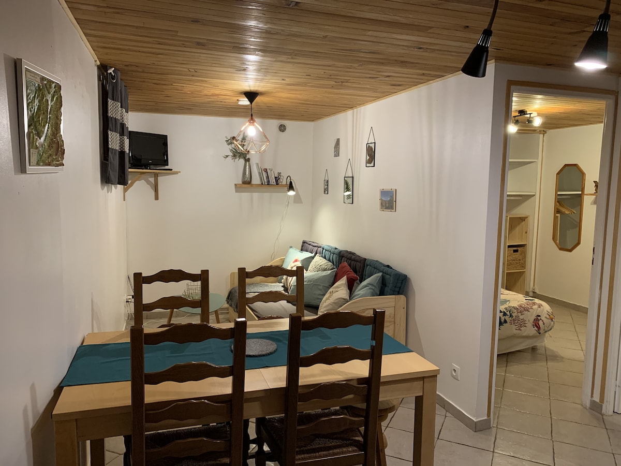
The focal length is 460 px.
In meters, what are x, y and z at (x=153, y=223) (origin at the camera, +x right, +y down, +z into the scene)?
(-1.86, -0.11, 5.44)

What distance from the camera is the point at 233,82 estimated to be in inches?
142

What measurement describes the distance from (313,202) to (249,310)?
6.60 feet

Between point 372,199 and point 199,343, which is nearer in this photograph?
point 199,343

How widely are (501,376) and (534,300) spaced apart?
0.95 m

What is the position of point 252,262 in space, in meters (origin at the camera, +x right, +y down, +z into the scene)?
(-0.74, 0.38, 5.91)

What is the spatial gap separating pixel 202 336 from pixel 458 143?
2301 mm

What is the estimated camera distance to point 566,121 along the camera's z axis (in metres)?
5.46

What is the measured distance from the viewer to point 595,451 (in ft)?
9.36

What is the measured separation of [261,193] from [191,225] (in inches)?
38.1

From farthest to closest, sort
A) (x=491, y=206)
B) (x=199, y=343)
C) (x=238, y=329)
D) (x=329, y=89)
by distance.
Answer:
(x=329, y=89)
(x=491, y=206)
(x=199, y=343)
(x=238, y=329)

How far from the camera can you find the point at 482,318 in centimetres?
298

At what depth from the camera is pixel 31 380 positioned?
1.49 metres

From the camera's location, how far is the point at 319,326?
1838 mm

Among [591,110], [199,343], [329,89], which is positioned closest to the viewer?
[199,343]

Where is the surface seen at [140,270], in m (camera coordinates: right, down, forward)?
(-2.02, 0.44, 5.45)

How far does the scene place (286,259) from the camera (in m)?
5.57

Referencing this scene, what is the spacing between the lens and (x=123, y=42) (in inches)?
101

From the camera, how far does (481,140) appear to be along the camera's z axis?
295cm

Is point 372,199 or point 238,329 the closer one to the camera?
point 238,329

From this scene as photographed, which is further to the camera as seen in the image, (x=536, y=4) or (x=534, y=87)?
(x=534, y=87)

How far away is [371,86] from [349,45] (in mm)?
1153

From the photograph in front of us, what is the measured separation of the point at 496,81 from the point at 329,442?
230 cm
